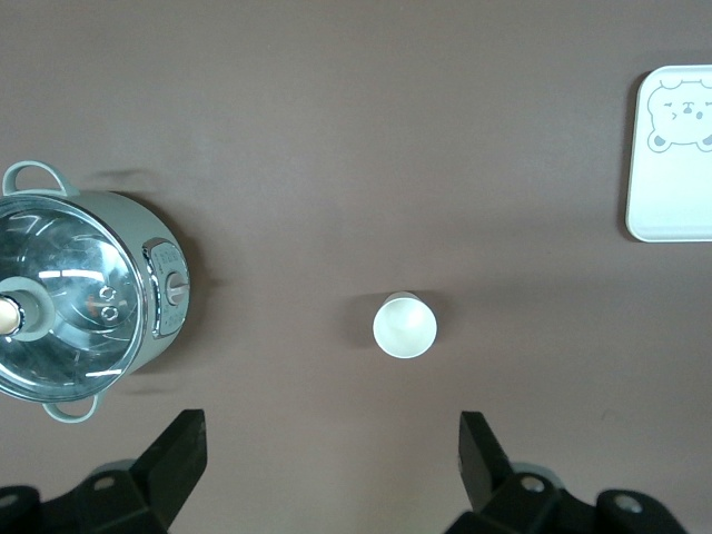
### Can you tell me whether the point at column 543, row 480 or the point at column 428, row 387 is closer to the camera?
point at column 543, row 480

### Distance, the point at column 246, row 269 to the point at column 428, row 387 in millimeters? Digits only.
311

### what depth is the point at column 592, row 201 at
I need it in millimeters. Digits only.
575

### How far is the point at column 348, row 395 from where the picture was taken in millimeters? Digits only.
630

